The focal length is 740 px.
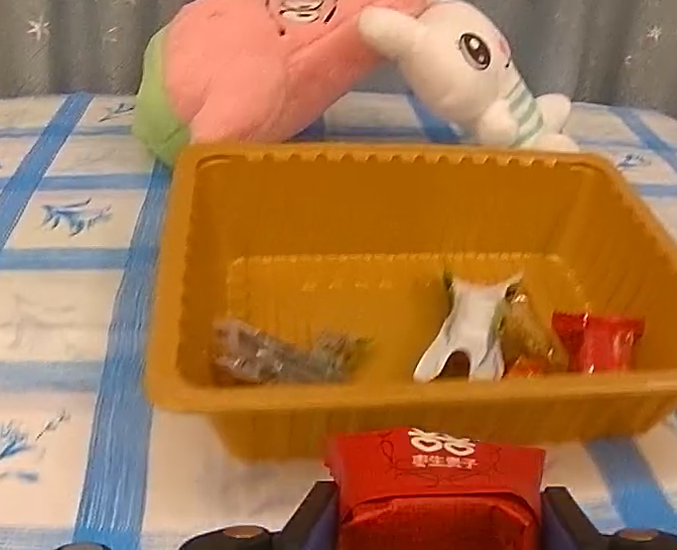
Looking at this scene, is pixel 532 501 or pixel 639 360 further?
pixel 639 360

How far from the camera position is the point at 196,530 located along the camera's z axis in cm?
28.5

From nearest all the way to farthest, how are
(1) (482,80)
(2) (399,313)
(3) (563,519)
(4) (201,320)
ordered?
(3) (563,519)
(4) (201,320)
(2) (399,313)
(1) (482,80)

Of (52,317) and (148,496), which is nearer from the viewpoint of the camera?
(148,496)

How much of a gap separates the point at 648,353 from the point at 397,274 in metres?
0.16

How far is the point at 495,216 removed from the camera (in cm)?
45.4

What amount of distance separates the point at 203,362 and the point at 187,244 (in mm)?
61

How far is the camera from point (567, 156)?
1.473ft

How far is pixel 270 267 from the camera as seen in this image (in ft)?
1.45

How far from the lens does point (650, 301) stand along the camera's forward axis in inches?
14.76

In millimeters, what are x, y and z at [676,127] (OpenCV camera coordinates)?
(371, -170, 753)

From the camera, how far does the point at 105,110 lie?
2.194 feet

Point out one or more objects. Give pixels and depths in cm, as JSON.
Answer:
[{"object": "pink plush", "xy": [266, 62], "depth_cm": 50.1}, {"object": "tray", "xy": [306, 201], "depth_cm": 43.7}, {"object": "white rabbit", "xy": [474, 76], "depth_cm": 50.2}]

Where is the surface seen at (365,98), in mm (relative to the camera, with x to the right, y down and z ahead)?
(24, -173, 716)

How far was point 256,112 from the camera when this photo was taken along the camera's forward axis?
0.48m

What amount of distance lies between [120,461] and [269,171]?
0.19m

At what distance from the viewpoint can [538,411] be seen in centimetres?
30.6

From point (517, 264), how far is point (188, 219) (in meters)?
0.21
